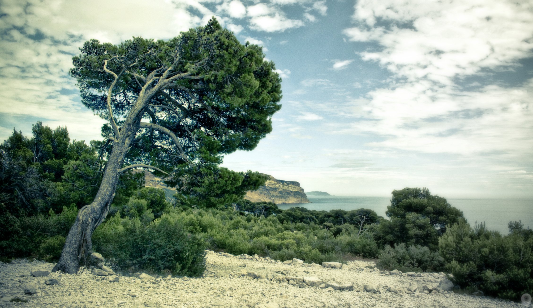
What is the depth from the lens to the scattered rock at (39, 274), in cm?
511.7
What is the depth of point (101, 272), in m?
5.488
